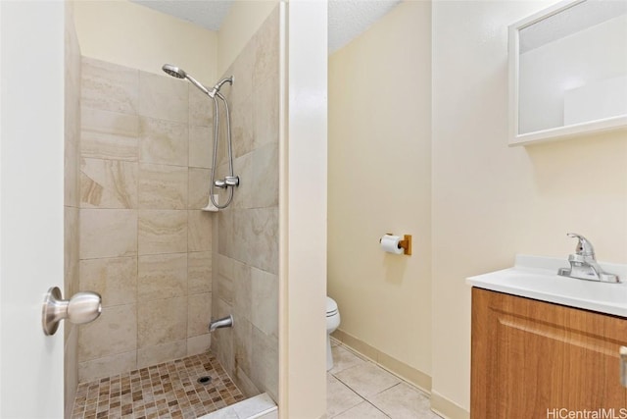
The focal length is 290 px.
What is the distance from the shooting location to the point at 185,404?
151 cm

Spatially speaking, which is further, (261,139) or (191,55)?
(191,55)

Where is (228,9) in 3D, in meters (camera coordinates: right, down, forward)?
(-0.56, -1.31, 1.91)

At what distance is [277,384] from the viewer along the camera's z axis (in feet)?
4.00

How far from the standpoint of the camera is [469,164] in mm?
1428

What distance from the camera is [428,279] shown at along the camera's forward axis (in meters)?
1.70

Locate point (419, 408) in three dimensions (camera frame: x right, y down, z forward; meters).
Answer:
(0.57, 1.06, 1.55)

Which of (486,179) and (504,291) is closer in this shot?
(504,291)

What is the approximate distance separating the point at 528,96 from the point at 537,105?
54 millimetres

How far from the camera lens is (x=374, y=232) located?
6.73 feet

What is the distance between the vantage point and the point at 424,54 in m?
1.73

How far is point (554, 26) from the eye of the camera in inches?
44.4

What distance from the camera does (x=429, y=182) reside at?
1691 millimetres

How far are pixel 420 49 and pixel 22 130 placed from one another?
1933 millimetres

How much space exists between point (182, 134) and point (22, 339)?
76.1 inches

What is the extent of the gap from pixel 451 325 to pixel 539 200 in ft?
2.40

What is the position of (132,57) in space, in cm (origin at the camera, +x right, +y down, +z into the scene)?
(-116, -98, 187)

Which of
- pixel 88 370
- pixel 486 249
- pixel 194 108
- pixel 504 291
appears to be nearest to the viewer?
pixel 504 291

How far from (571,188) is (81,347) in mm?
2568

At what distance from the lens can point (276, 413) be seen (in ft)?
3.97

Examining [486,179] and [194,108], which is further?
[194,108]

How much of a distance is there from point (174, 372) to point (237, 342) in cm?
54

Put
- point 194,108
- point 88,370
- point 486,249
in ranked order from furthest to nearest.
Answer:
1. point 194,108
2. point 88,370
3. point 486,249
